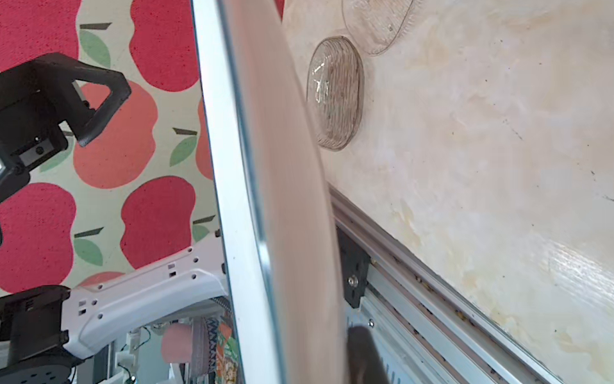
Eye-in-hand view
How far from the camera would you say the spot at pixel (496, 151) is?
364 mm.
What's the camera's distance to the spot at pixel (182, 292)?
540 mm.
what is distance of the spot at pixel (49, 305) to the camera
544 mm.
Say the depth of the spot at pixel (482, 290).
394 mm.
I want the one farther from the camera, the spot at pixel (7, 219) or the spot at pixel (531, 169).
The spot at pixel (7, 219).
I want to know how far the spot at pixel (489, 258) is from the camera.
383 mm.
